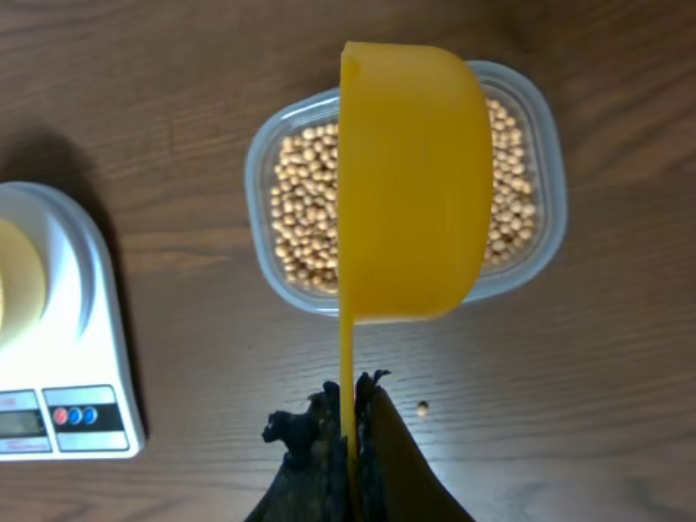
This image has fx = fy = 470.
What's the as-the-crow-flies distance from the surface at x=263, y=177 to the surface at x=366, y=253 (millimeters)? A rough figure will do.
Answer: ~187 millimetres
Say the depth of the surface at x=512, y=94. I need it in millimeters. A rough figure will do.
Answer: ~227 millimetres
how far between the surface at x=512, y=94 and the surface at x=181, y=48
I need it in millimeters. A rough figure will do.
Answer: ~240 millimetres
